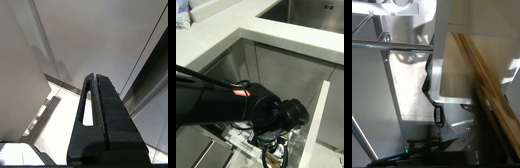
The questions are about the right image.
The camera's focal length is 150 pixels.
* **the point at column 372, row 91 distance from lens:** 67.4 cm
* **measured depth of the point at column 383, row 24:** 76.4 cm
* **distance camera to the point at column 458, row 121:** 89.5 cm
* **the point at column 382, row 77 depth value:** 78.4 cm
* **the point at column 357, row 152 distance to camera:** 54.5 cm
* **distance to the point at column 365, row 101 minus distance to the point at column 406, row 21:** -13.2 cm
